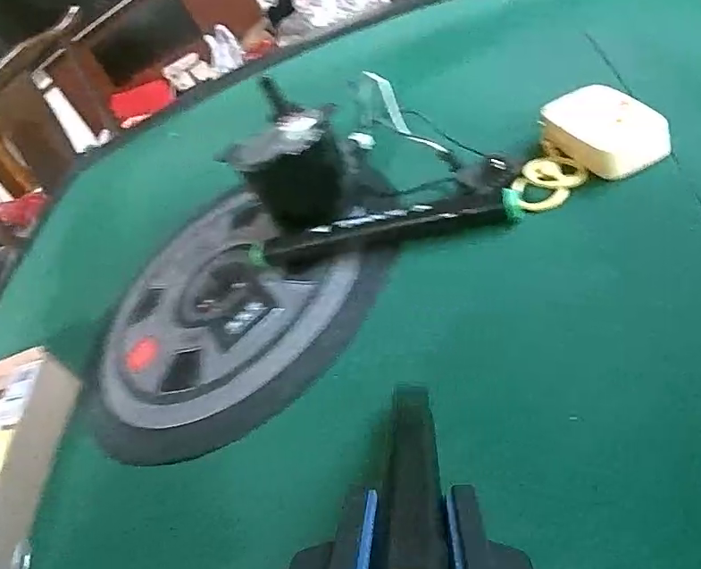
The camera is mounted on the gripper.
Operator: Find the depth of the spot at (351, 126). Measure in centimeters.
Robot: 39.8
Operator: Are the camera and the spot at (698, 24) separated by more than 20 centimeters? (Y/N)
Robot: Y
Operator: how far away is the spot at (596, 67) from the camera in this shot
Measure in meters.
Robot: 0.322
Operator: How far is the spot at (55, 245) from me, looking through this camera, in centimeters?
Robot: 56.9
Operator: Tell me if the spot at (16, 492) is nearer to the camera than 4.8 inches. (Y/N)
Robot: N
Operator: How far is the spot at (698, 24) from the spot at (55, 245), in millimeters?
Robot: 653
